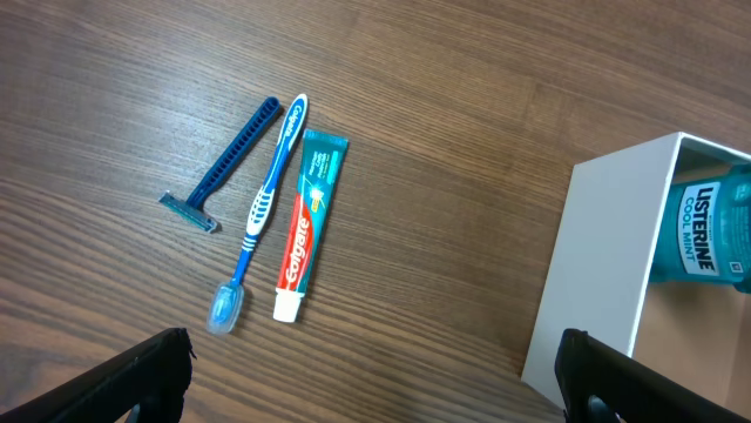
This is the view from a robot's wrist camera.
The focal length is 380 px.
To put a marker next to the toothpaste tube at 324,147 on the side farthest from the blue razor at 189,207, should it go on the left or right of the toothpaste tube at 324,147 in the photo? right
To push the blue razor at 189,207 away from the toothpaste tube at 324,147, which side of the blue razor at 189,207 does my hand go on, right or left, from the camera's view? right
